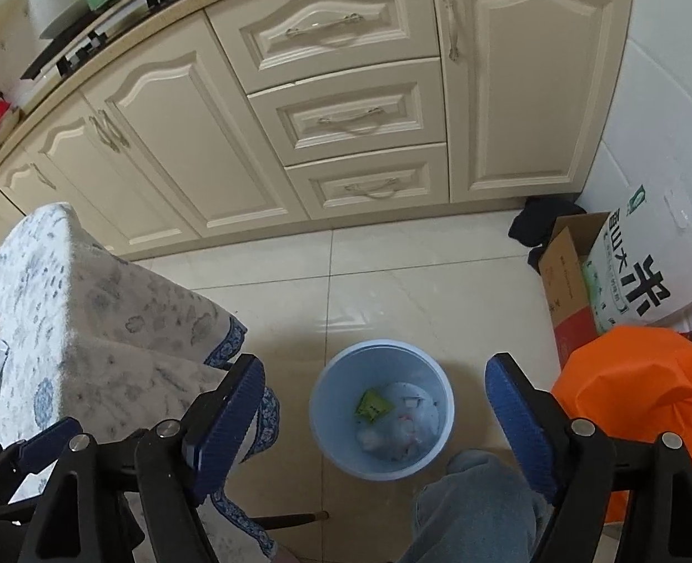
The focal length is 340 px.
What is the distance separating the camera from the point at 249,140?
73.7 cm

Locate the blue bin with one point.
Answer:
(324, 428)

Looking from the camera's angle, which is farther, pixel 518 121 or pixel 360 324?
pixel 360 324

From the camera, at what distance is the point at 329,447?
54.3cm

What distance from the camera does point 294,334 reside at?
94.3 cm

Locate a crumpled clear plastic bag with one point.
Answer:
(399, 431)

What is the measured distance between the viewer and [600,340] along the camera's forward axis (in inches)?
15.50

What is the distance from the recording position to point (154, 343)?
1.132 feet

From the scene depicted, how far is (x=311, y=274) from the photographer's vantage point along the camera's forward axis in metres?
1.018

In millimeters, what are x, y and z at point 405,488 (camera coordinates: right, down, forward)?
(129, 480, 684)

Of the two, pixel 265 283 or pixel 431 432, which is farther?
pixel 265 283

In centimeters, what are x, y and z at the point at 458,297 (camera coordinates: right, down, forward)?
(29.4, 4.2, 87.0)

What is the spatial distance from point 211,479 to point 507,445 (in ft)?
2.597

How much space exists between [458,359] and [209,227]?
84.5 centimetres

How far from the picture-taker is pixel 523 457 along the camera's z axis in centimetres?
7.6

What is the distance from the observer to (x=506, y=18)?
1.404 feet

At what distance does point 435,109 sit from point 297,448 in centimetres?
85.8

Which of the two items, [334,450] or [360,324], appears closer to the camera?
[334,450]

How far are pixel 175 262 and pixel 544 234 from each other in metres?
1.267
